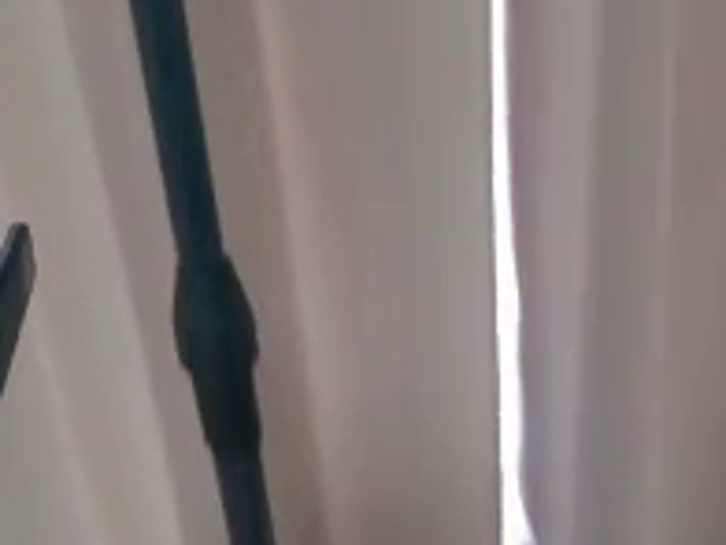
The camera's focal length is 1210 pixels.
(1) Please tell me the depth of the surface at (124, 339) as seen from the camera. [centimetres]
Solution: 65.9 centimetres
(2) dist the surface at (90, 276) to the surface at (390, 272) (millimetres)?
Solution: 158 millimetres
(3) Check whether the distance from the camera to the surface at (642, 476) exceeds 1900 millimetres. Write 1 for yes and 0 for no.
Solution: 0
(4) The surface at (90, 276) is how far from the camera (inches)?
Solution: 24.9 inches
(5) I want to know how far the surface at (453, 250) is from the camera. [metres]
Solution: 0.647 metres
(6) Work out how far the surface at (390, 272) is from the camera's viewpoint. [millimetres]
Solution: 652 millimetres
